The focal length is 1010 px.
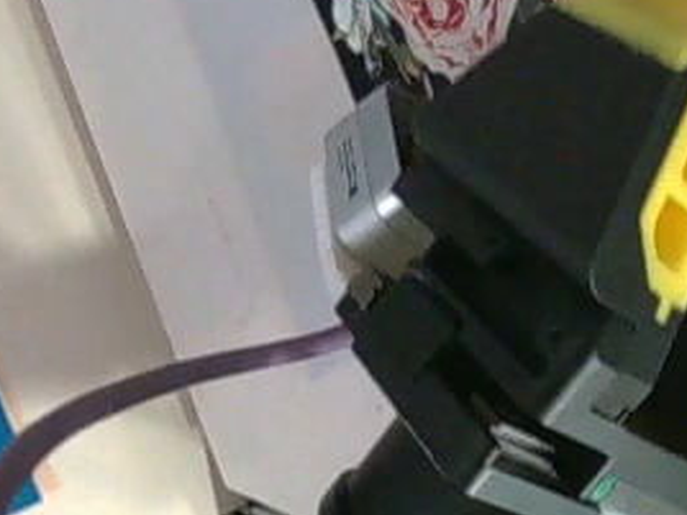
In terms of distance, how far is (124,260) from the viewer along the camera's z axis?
2.734ft

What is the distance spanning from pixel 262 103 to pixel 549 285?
1.159 ft

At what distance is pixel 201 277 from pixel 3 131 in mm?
233

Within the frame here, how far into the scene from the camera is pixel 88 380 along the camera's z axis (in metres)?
0.813

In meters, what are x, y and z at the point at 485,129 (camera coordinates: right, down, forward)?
(0.024, -0.021, 0.172)

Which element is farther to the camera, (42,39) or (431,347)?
(42,39)

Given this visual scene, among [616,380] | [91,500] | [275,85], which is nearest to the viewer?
[616,380]

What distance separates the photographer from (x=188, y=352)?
76.7cm

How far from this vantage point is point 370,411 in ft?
1.676

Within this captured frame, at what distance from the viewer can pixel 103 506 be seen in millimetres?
811

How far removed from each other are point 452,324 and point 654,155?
0.142 feet

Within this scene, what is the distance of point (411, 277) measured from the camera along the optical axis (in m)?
0.181

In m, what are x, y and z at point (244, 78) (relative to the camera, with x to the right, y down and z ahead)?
(-0.048, -0.088, 0.506)

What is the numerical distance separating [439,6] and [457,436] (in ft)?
0.503

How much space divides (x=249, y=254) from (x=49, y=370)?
0.955 feet

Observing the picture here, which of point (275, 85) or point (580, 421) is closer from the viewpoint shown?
point (580, 421)

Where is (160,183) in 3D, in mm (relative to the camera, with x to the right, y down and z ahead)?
(-122, -49, 685)

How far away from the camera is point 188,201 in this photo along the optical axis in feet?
2.120

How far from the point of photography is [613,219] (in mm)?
145

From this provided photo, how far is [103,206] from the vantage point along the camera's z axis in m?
0.829

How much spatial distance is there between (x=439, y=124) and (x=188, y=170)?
1.507 ft

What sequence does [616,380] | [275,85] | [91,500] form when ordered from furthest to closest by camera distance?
[91,500], [275,85], [616,380]

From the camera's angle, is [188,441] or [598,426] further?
[188,441]
